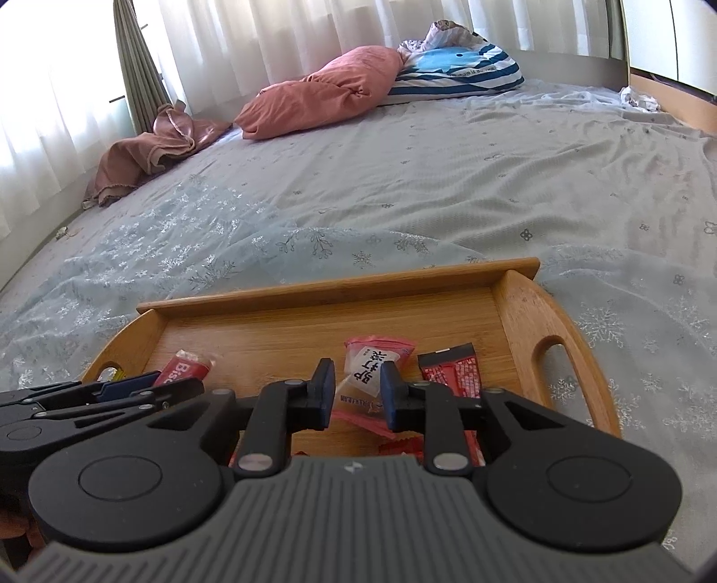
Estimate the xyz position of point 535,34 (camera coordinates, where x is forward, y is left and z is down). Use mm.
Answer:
(956, -764, -1071)

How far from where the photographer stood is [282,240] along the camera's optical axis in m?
0.314

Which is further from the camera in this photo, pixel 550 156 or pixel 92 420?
pixel 550 156

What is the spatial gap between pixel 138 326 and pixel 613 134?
84.6cm

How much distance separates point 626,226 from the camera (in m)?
0.266

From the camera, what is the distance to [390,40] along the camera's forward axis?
1.125m

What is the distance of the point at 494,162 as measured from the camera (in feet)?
1.421

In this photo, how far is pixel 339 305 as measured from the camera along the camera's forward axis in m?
0.261

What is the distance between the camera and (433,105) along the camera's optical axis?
2.743 ft

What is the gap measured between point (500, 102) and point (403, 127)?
0.340 m

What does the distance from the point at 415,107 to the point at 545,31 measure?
34.14 inches

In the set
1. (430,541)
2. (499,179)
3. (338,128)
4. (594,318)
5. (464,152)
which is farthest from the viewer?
(338,128)

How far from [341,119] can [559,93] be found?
74.9 cm

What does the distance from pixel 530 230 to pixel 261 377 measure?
0.901ft

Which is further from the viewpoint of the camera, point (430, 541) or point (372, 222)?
point (372, 222)

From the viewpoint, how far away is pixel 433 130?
2.091 feet

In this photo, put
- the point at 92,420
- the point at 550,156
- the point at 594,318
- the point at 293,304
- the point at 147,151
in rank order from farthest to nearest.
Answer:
the point at 147,151, the point at 550,156, the point at 293,304, the point at 594,318, the point at 92,420

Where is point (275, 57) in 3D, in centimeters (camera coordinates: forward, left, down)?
(122.6, 36.1, -103.7)

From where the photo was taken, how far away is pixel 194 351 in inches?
9.97

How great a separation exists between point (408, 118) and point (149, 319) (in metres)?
0.745

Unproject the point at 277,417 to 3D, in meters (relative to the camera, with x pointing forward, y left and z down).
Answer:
(0.076, 0.019, 0.032)

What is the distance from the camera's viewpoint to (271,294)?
26.8cm
